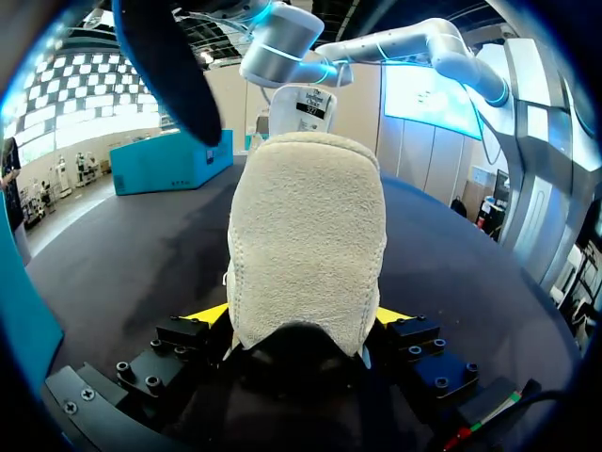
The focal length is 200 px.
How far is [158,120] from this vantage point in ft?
10.739

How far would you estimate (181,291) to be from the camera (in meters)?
0.150

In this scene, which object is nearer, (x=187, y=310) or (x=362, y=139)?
(x=187, y=310)

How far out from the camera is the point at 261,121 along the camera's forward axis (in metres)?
1.684

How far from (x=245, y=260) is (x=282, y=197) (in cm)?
2.5

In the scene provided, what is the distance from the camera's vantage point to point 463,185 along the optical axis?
2094 millimetres

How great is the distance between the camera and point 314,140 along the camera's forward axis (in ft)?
0.214

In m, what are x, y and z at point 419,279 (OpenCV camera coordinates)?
(0.129, 0.052, 0.181)

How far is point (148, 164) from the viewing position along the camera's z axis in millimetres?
368

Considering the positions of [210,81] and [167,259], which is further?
[210,81]

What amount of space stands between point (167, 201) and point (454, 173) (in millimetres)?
2834

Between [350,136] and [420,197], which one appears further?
[350,136]

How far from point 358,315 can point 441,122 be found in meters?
2.086

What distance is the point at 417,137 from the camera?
1.910 metres

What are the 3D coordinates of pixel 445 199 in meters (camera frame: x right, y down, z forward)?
(1.961, -0.423, 2.131)

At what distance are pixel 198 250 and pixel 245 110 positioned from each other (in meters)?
2.521

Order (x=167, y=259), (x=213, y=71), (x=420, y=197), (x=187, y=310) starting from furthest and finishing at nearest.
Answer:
(x=213, y=71)
(x=420, y=197)
(x=167, y=259)
(x=187, y=310)

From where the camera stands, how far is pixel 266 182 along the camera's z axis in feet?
0.215

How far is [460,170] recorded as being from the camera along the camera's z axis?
2.007 meters

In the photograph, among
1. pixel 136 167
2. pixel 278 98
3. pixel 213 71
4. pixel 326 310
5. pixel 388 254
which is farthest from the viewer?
pixel 213 71

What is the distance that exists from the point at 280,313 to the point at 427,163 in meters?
2.700

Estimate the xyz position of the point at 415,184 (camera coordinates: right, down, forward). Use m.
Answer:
(1.494, -0.600, 2.211)

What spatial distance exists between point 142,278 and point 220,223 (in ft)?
0.460
